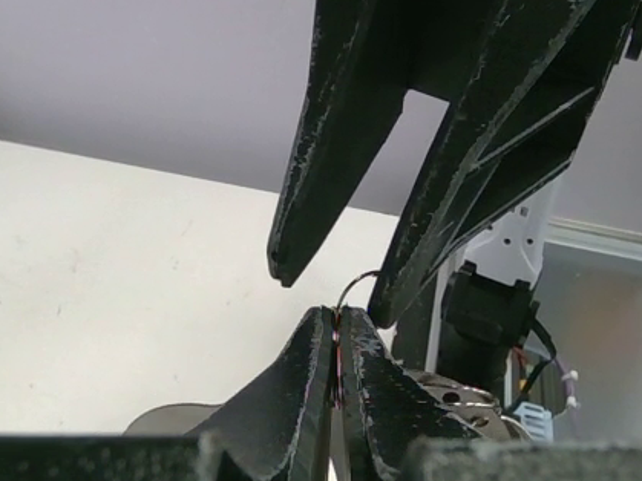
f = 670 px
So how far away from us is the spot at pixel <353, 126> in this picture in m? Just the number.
0.158
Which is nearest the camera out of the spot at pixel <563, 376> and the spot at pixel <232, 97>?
spot at pixel <563, 376>
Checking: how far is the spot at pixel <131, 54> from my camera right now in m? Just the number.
0.887
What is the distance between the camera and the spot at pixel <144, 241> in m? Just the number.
0.795
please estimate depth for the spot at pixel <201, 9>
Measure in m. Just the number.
0.829
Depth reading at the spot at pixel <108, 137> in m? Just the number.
0.973
